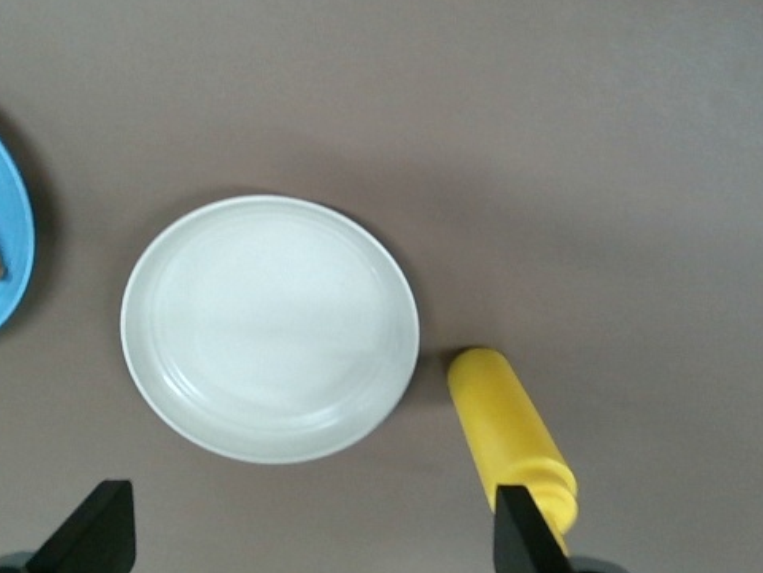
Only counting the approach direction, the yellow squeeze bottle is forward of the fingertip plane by 17.9 cm.
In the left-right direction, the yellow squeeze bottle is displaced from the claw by 10.0 cm to the right.
